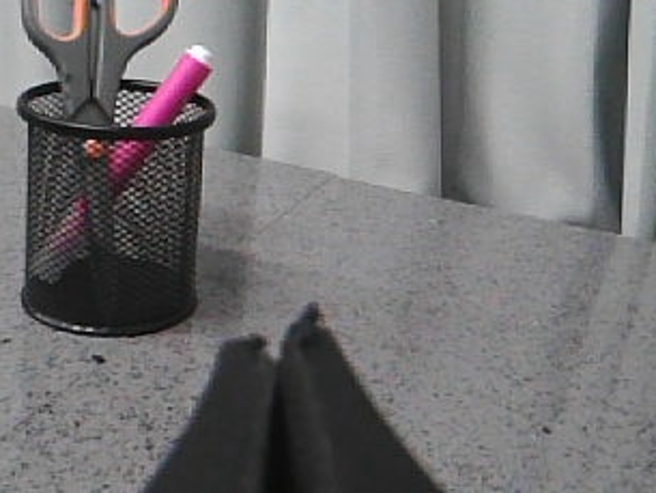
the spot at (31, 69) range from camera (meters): 0.776
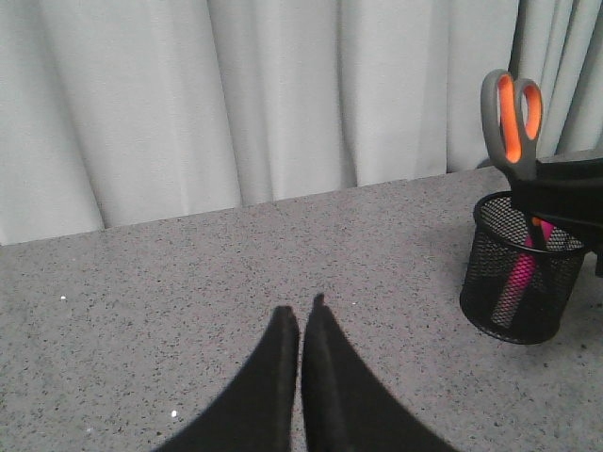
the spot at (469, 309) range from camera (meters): 0.406
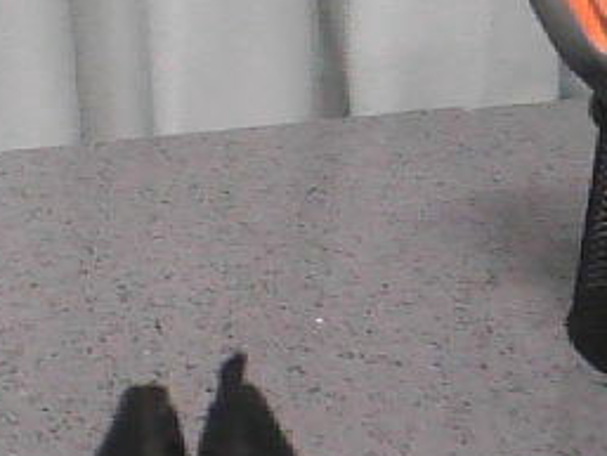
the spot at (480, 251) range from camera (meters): 0.532
